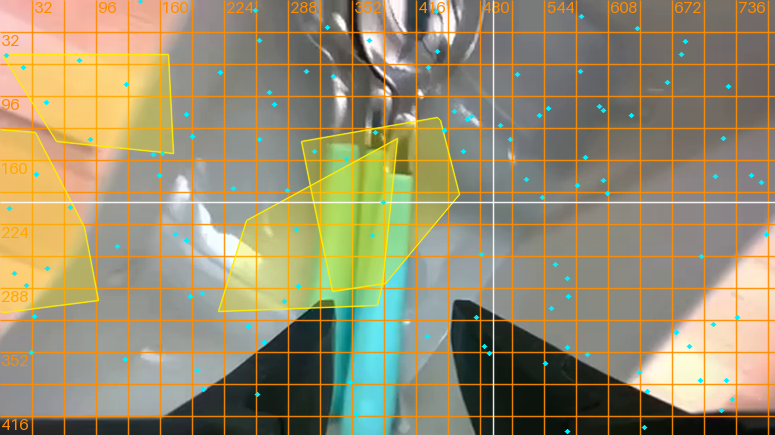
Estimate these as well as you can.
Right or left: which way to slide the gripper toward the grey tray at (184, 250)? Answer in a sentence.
For the grey tray at (184, 250), it's left.
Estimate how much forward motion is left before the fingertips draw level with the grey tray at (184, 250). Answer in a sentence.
It's 7.4cm.
